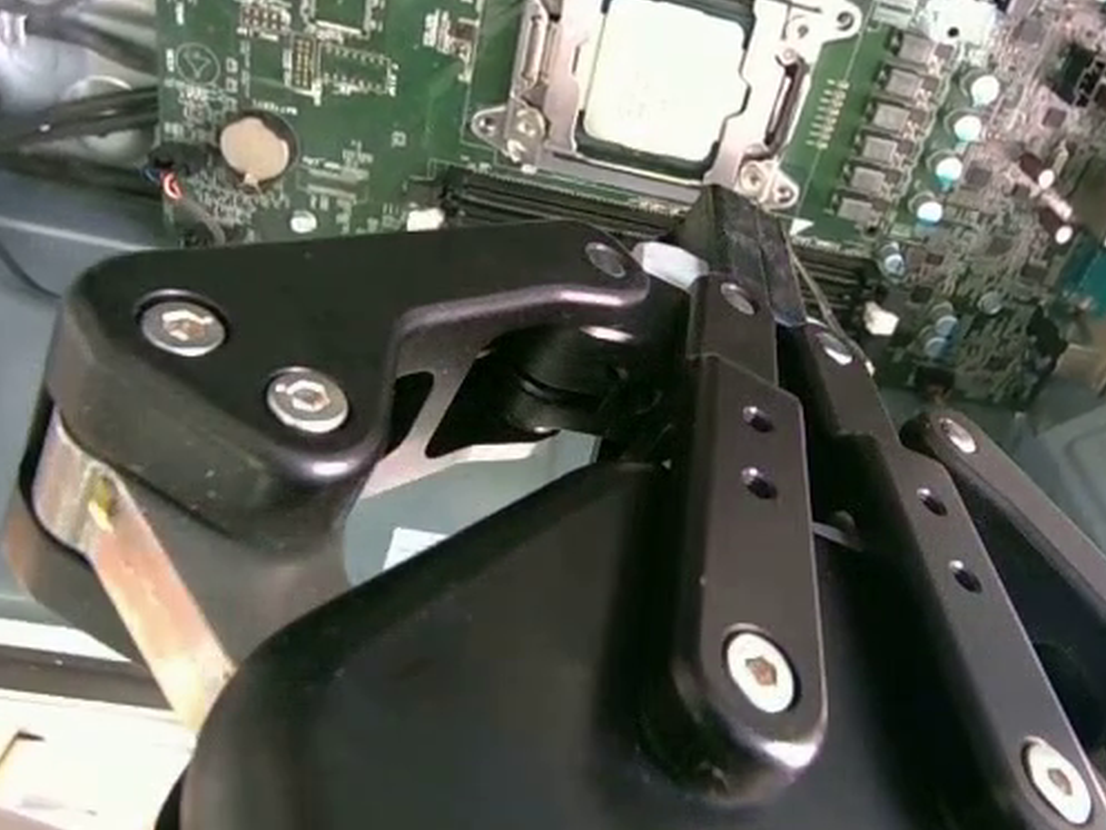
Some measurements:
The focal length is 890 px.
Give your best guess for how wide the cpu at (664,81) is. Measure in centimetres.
~4.3 centimetres.
